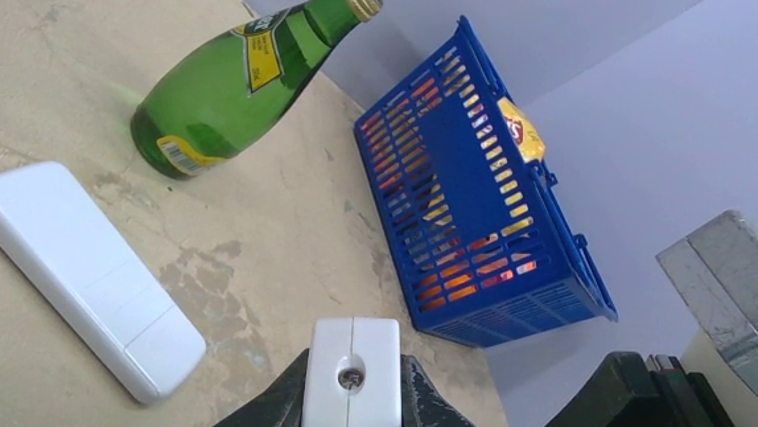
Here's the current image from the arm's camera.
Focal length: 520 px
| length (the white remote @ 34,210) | 13.2 centimeters |
